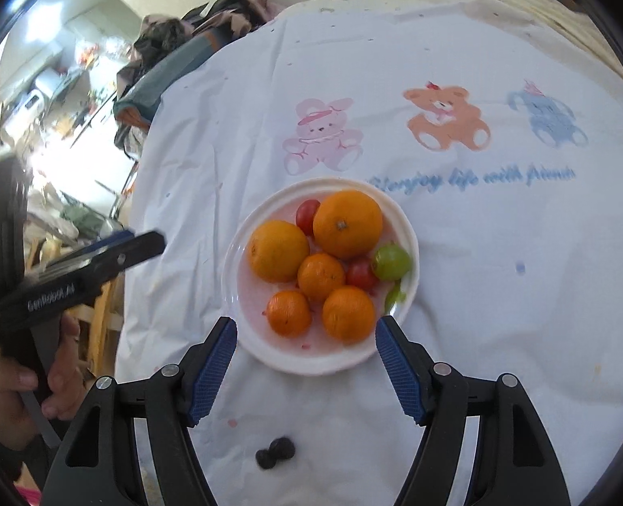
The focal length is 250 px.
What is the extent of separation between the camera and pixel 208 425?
0.20m

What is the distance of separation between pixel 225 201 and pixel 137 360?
26.2 centimetres

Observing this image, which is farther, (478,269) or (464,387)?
(478,269)

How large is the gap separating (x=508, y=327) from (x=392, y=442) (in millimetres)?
130

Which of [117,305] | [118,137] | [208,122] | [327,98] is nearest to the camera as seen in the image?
[327,98]

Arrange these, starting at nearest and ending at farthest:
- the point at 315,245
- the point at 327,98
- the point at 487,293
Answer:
1. the point at 487,293
2. the point at 315,245
3. the point at 327,98

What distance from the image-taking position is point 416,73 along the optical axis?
0.930 feet

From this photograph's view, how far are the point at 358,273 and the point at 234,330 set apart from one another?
0.12 metres

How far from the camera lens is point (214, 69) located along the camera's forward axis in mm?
470

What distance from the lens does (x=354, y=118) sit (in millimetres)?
297

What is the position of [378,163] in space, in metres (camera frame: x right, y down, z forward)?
(0.075, -0.099, 0.259)

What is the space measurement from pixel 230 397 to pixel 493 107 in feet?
1.51

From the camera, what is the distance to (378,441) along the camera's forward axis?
15.3 centimetres

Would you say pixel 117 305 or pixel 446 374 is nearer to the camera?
pixel 446 374

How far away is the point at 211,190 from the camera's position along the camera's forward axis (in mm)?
345

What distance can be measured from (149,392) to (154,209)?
0.42 metres

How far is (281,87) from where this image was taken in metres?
0.38

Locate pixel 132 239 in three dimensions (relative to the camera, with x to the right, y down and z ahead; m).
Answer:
(-0.116, -0.009, 0.132)

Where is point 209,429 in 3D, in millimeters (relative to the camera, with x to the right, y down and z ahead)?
(-108, 189, 202)

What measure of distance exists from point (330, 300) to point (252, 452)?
0.17m

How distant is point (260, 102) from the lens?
15.20 inches

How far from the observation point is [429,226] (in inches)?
8.33
